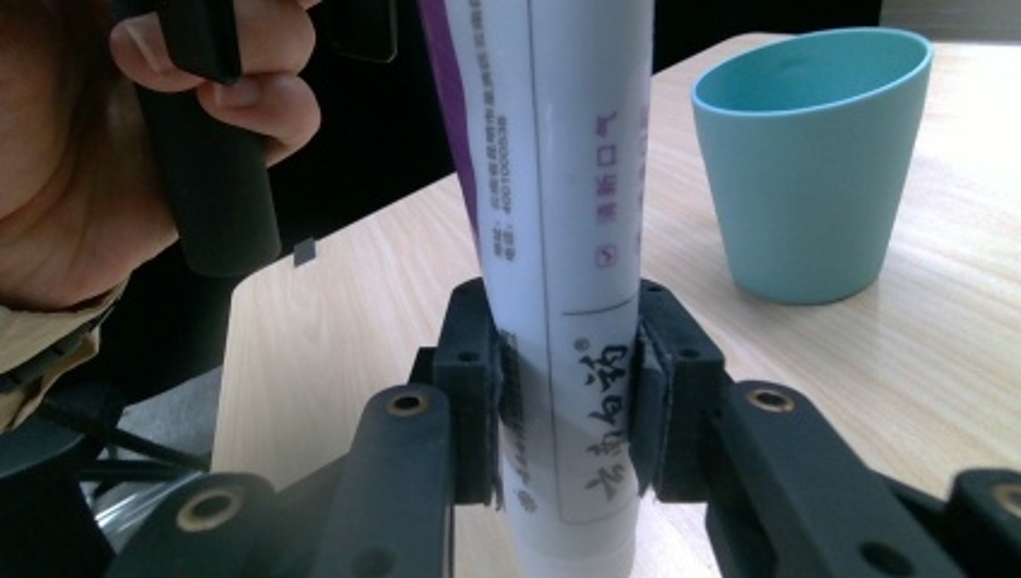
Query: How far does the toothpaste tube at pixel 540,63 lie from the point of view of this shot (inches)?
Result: 2.4 inches
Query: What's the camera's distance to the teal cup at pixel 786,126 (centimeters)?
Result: 19.2 centimeters
